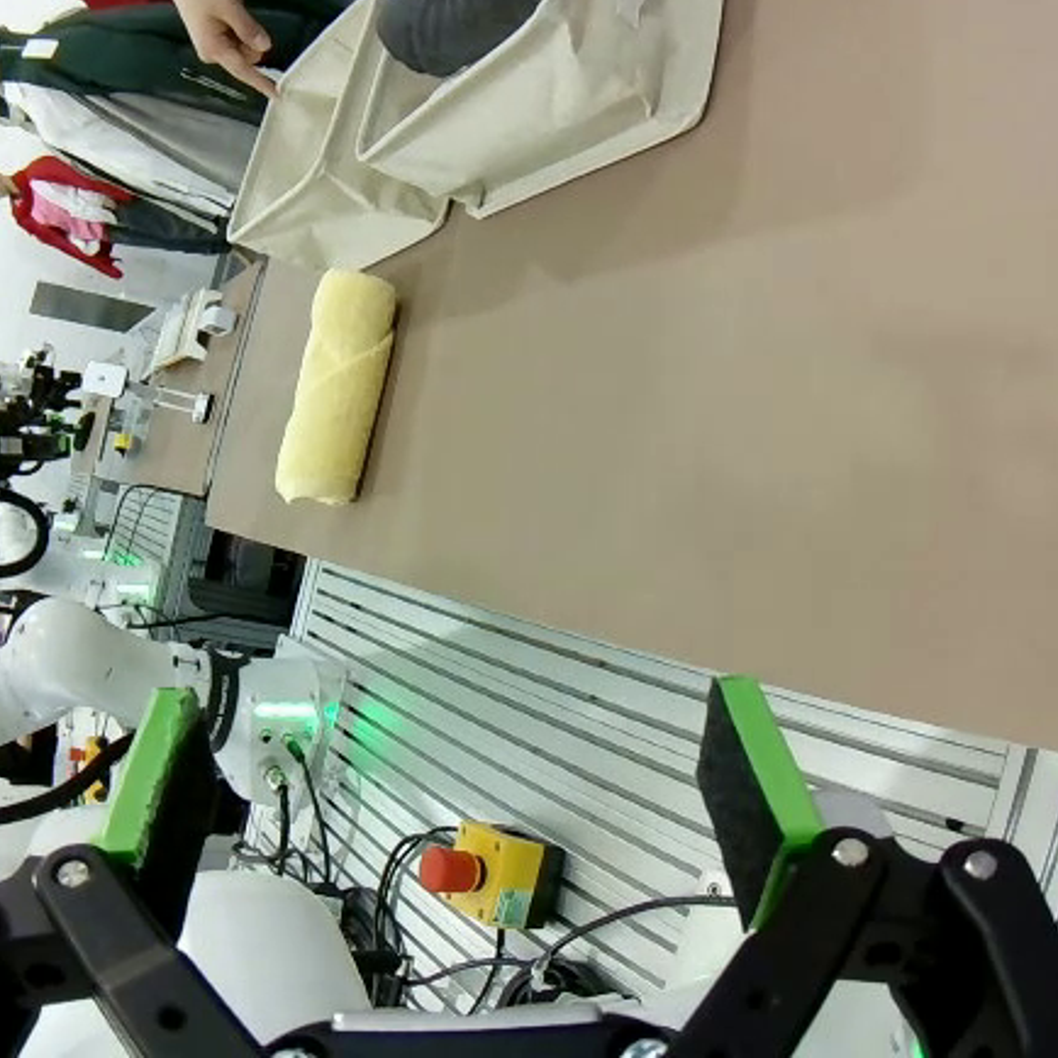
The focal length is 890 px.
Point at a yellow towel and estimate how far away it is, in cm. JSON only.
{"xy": [327, 435], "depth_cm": 77.9}
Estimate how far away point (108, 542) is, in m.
2.720
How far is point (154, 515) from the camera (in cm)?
230.7
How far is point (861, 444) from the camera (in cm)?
37.3
